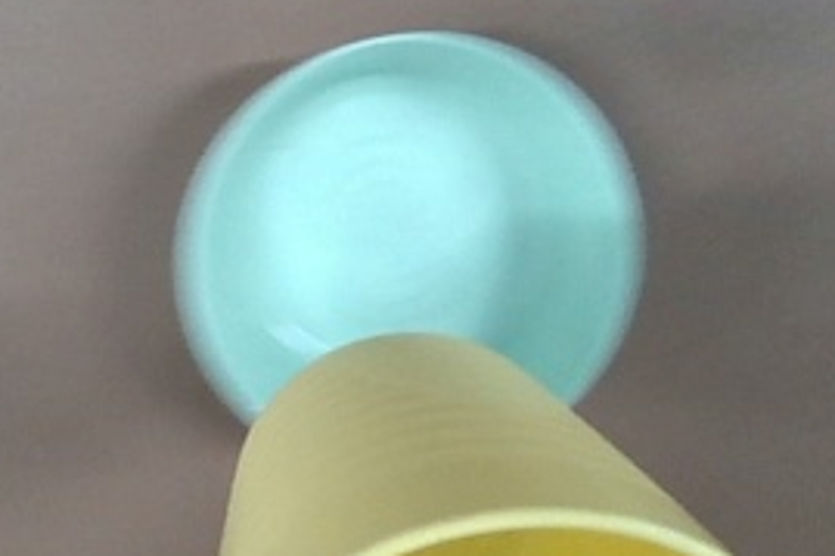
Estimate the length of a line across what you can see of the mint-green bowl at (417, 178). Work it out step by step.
Real size ≈ 12.2 cm
Edges: (179, 232), (638, 210)
Size in the image = √((638 − 179)² + (232 − 210)²) = 460 px
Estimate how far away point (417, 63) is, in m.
0.34
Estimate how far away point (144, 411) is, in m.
0.37
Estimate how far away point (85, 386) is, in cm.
36.8
